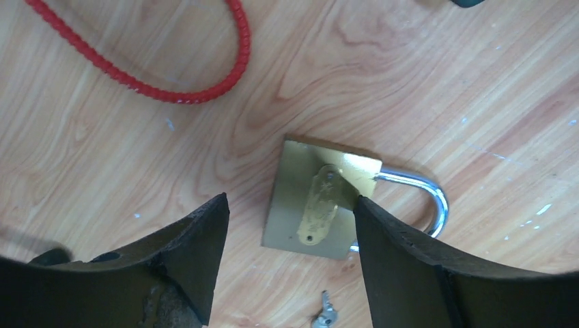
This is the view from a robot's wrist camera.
- How far from the camera would you say the point at column 388, row 82 is? Round it.
- 14 cm
- Now find how far the point at column 24, row 76 is from the point at column 372, row 164. Round it.
- 17 cm
- What distance separates the point at column 255, row 63 from the camera? Round it.
- 14 cm
- Say the depth of the point at column 349, row 180. Round it.
- 15 cm
- How far does the camera sit from the point at column 534, row 194? Round it.
- 17 cm
- From the camera, how far is the point at column 200, row 281? Round it.
- 10 cm
